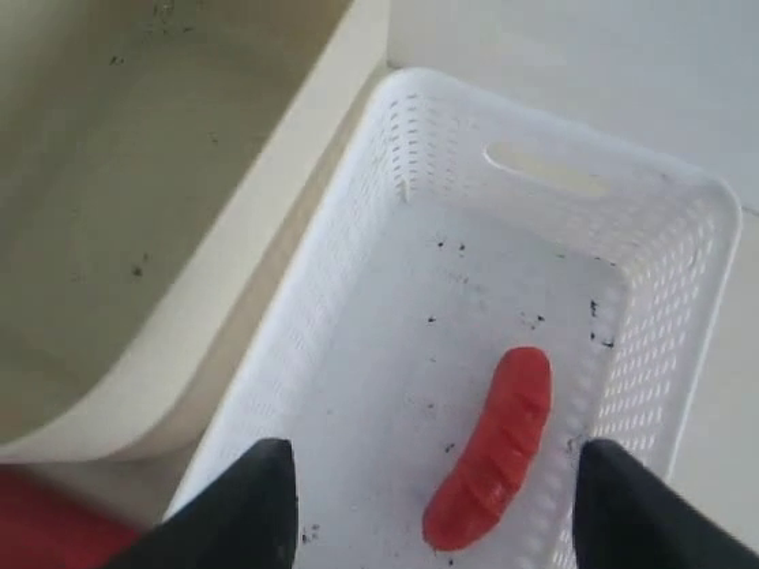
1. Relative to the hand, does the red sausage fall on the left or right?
Right.
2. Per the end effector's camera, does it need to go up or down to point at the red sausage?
Down.
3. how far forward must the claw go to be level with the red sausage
About 13.4 centimetres.
